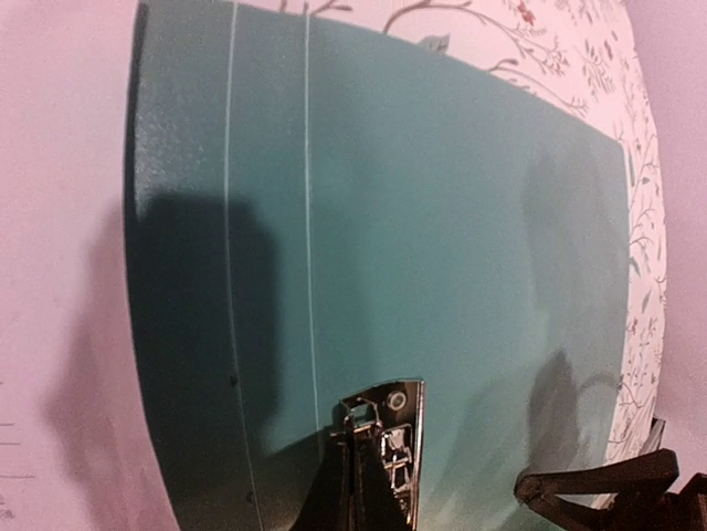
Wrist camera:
[request] For the point at 329,79 and the point at 482,340, which is farther from the camera?
[reply] The point at 482,340 is further.
[request] Which lies at a shorter distance from the camera: the point at 523,250 or the point at 633,79?
[reply] The point at 523,250, it seems.
[request] So how far away from us is the point at 438,121 in this picture? [cm] Roughly is fine.
[reply] It's roughly 11 cm from the lens.
[request] Tell me the distance from the camera to the point at 635,485. [cm] Roughly is fine.
[reply] I'd say 12 cm.
[request] distance camera the point at 322,285
[cm] Roughly is fine.
[reply] Somewhere near 9 cm.
[request] Measure the straight-line distance from the point at 482,340 to the point at 633,79. [cm] Roughly is fine.
[reply] I get 29 cm.
